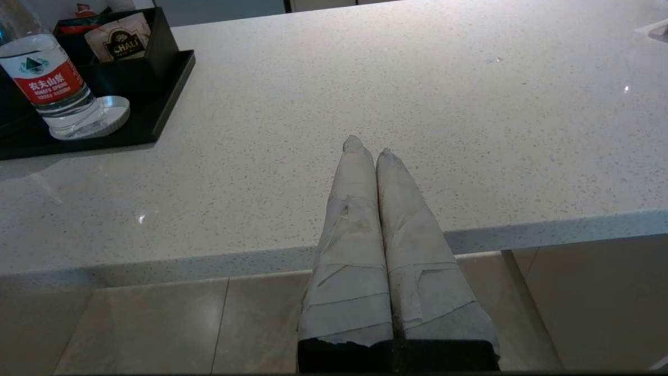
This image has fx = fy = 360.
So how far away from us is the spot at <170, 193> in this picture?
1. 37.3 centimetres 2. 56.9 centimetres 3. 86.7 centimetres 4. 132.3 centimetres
1
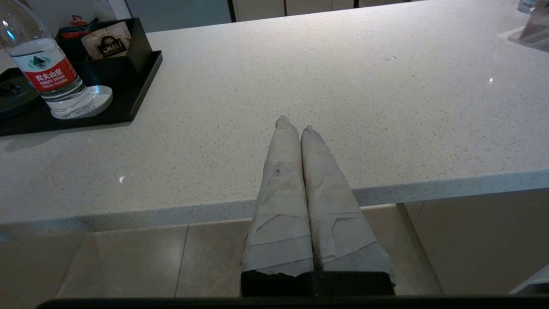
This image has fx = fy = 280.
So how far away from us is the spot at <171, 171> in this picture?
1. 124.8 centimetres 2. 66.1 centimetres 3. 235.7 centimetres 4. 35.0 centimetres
4
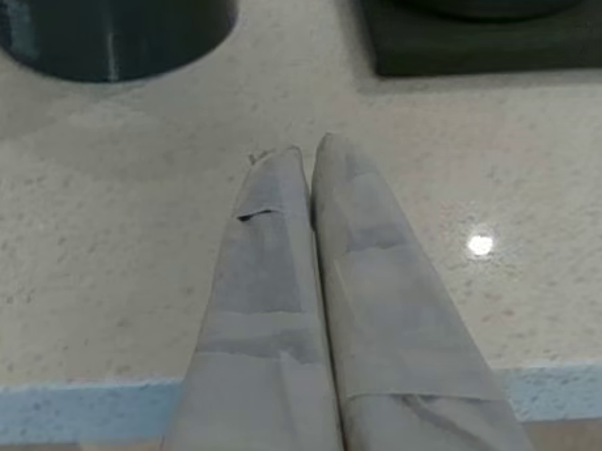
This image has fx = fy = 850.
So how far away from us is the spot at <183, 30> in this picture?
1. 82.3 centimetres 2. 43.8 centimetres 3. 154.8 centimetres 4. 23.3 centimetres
2
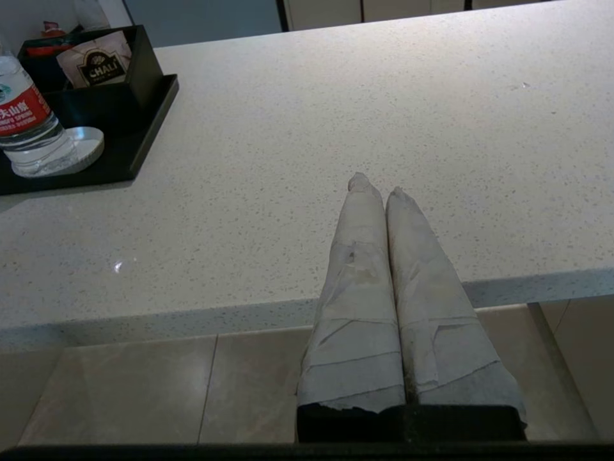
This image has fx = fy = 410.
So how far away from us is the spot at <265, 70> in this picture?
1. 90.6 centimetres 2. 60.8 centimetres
2
